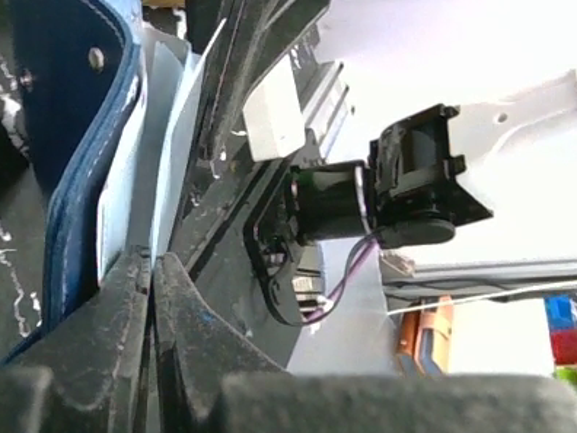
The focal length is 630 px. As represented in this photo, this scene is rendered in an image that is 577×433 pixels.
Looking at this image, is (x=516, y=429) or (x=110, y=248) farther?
(x=110, y=248)

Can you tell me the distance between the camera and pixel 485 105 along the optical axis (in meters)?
0.457

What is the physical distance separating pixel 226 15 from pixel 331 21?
60.8 centimetres

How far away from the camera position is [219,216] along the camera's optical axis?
418 millimetres

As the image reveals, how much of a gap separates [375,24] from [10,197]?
23.12 inches

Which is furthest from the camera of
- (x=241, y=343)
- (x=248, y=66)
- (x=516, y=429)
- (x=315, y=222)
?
(x=315, y=222)

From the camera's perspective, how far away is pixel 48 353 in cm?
8.0

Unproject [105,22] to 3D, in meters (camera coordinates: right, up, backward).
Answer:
(-0.043, 0.046, -0.143)

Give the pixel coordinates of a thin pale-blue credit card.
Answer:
(120, 197)

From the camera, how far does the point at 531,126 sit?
429mm

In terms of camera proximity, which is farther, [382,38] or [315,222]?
[382,38]

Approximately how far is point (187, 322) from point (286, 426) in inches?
2.56

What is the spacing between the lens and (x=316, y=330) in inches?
22.41

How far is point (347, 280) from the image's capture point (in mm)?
650

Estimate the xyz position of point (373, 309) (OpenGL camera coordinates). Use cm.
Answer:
(9.5, -10.8, -77.9)

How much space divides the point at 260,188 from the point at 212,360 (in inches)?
16.02

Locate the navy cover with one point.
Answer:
(66,79)

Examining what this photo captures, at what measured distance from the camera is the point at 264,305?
1.537 ft

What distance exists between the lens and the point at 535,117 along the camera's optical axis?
1.408 feet
